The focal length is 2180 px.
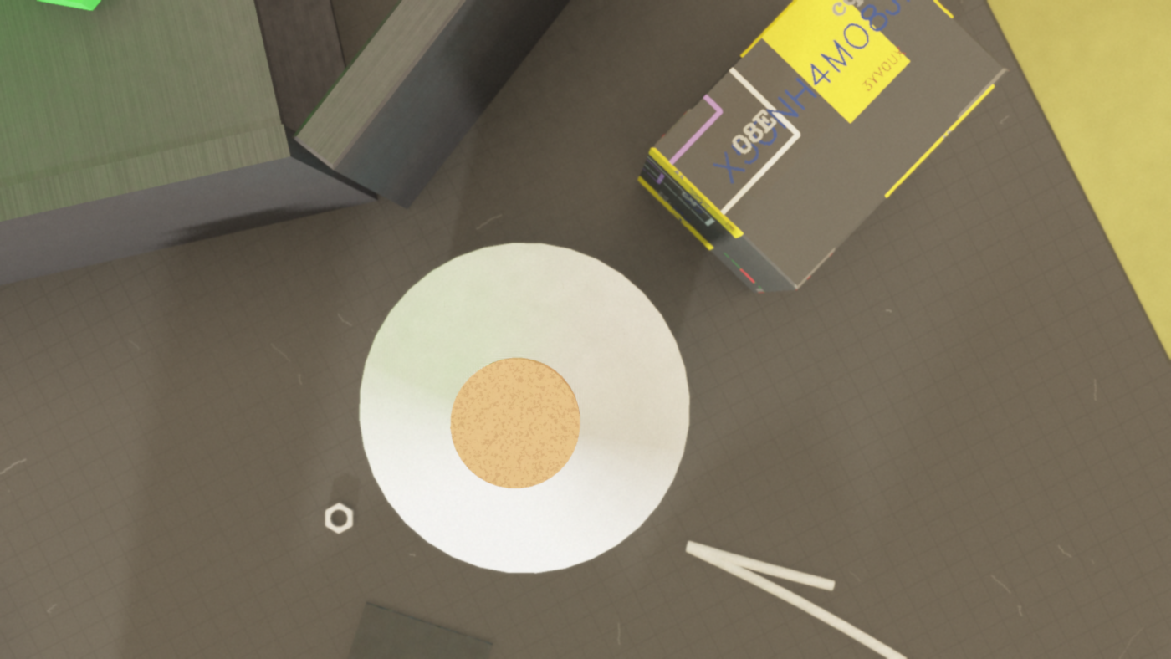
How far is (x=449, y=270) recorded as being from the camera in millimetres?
575

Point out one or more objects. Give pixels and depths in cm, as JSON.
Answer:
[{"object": "nut", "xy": [336, 527], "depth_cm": 80.8}]

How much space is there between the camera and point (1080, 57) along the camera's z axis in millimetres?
1687

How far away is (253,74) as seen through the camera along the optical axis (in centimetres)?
57.1

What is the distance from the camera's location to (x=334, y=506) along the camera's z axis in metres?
0.81

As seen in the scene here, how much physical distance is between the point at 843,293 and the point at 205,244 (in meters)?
0.24

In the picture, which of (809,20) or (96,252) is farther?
(96,252)

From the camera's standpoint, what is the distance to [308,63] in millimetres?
803

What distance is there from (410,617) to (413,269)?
130mm

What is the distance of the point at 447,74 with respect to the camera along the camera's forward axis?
643 millimetres

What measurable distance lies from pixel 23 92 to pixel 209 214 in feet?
0.44

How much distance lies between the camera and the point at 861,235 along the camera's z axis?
81.2 centimetres

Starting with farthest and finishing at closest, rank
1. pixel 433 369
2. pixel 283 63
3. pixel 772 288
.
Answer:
pixel 283 63
pixel 772 288
pixel 433 369

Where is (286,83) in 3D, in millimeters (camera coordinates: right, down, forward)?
(-110, -91, 803)

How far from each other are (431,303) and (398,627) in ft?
0.90

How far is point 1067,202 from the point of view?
2.664 feet

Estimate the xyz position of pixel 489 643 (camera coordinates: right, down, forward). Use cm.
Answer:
(-3.6, 11.7, 81.2)

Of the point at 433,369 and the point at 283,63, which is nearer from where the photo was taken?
the point at 433,369
